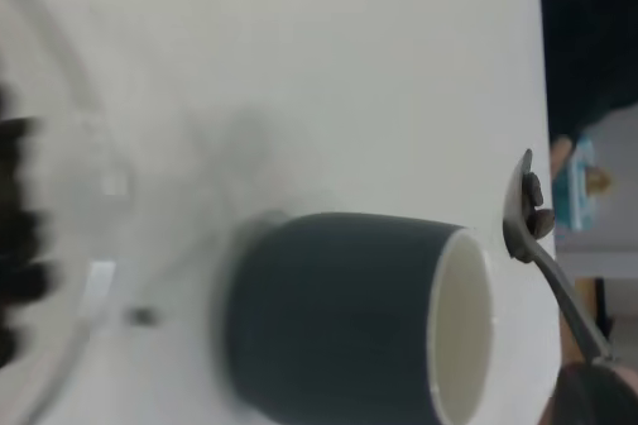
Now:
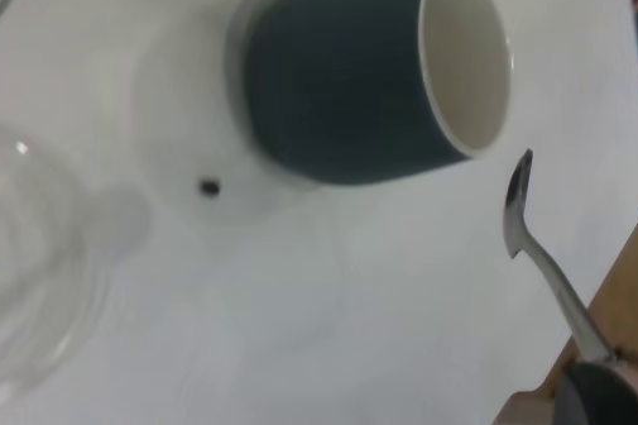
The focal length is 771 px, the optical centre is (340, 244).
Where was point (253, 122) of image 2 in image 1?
[233, 350]
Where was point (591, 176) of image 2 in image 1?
[508, 366]
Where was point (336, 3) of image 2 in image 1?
[347, 254]
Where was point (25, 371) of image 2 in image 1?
out of view
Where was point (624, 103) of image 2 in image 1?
[538, 291]
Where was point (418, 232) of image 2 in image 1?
out of view
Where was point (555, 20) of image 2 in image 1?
[493, 218]
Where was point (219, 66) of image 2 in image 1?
[210, 294]
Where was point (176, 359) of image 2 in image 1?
out of view
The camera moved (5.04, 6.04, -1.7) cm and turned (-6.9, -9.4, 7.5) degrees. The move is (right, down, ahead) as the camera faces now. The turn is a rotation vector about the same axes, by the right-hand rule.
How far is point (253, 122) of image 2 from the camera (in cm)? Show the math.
Same point in image 1: (233, 350)
Lens distortion: small
With the camera's turn undone = (233, 350) rotated by (6.9, 9.4, -7.5) degrees = (369, 261)
Parallax in y = 261 - 122 = 139 px
Pixels from centre = 261 - 244 = 17 px
Depth = (focal length * move down - pixels from centre * move ahead) / parallax = (771 * 6.04 - 17 * (-1.7)) / 139 = (4656.84 - (-28.9)) / 139 = 4685.74 / 139 = 33.7 cm
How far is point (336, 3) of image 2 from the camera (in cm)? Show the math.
Same point in image 1: (347, 254)
Lens distortion: small
With the camera's turn undone = (347, 254) rotated by (6.9, 9.4, -7.5) degrees = (470, 151)
Parallax in y = 151 - 3 = 148 px
Pixels from centre = 151 - 244 = -93 px
Depth = (focal length * move down - pixels from centre * move ahead) / parallax = (771 * 6.04 - (-93) * (-1.7)) / 148 = (4656.84 - 158.1) / 148 = 4498.74 / 148 = 30.4 cm
